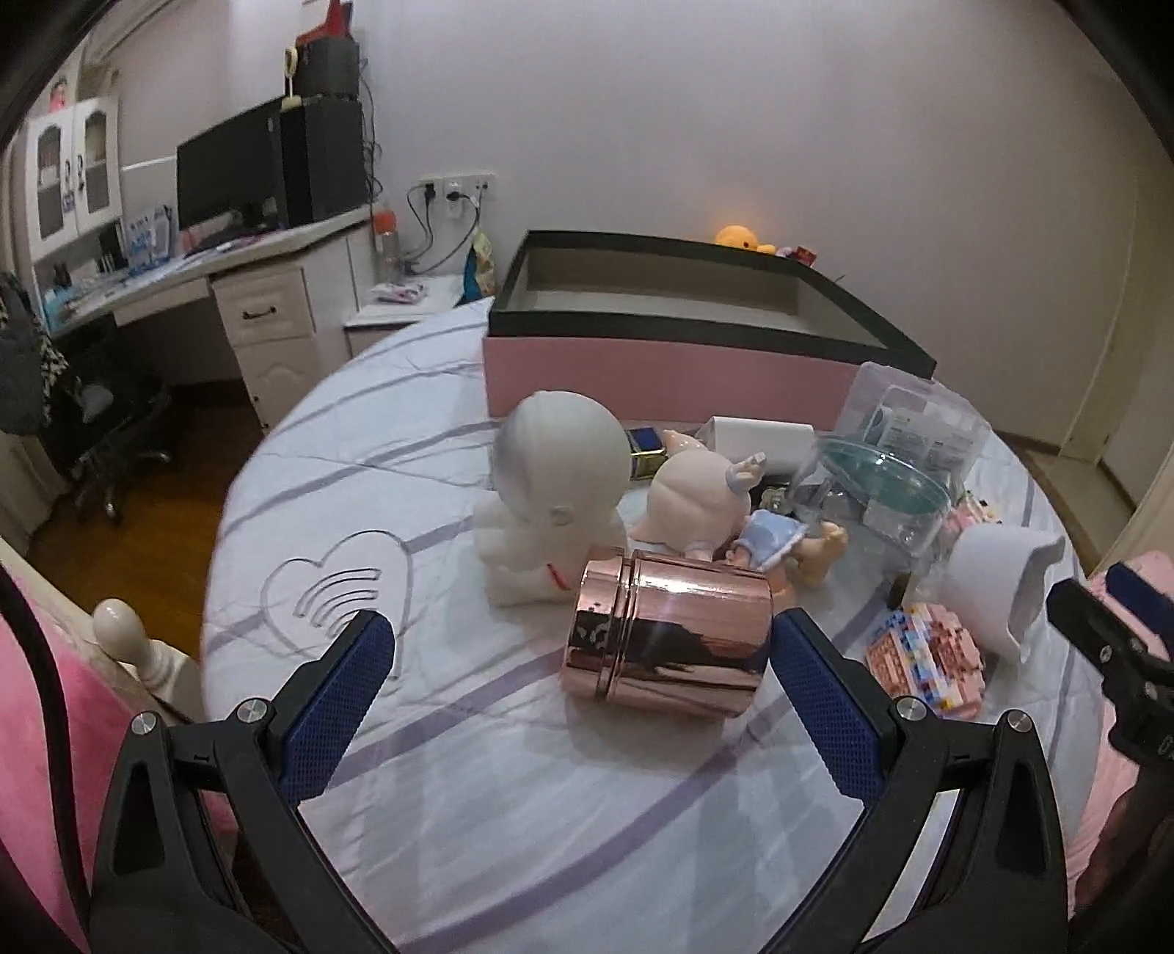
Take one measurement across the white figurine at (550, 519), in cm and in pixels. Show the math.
True span ≈ 6.5 cm
Edges: (545, 600), (558, 392)
Span in the image = √((558 - 545)² + (600 - 392)²) = 208 px
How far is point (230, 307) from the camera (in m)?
0.80
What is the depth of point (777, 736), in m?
0.11
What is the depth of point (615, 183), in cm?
110.5
